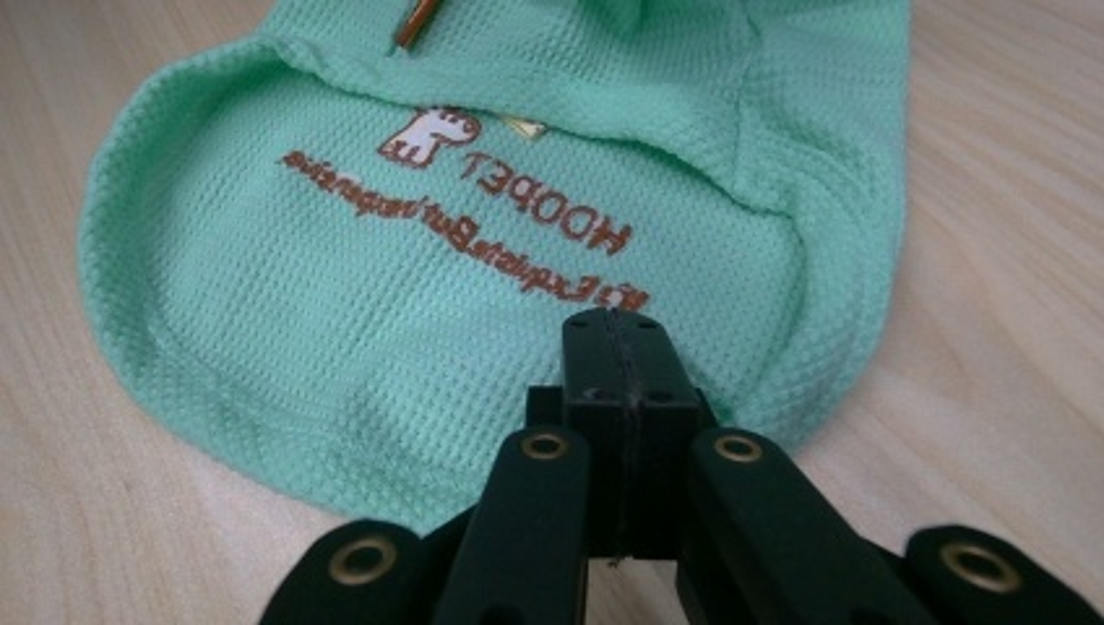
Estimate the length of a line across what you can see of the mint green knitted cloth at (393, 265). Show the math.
Physical size ≈ 16.0 cm
Edges: (82, 265), (891, 265)
Size in the image = 891 - 82 = 809 px
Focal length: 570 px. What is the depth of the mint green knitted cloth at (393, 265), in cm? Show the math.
Depth = focal length · physical size / size in the image = 570 · 16.0 / 809 = 11.3 cm
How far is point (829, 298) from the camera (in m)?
0.10
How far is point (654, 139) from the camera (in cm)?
12.0
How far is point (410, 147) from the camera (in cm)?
12.9
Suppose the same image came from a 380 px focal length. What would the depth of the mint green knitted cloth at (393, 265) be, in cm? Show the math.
Depth = focal length · physical size / size in the image = 380 · 16.0 / 809 = 7.5 cm
